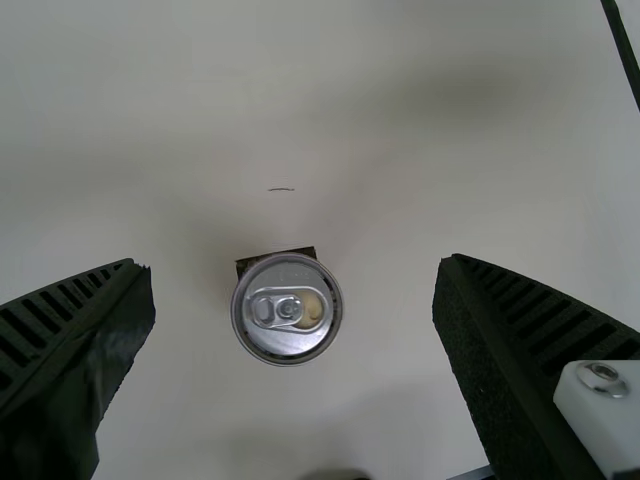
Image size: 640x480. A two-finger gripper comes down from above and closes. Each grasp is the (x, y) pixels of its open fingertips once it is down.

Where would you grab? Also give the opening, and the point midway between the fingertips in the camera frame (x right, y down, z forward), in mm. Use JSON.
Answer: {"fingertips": [[261, 379], [307, 243]], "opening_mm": 83, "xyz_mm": [-20, 44, 230]}

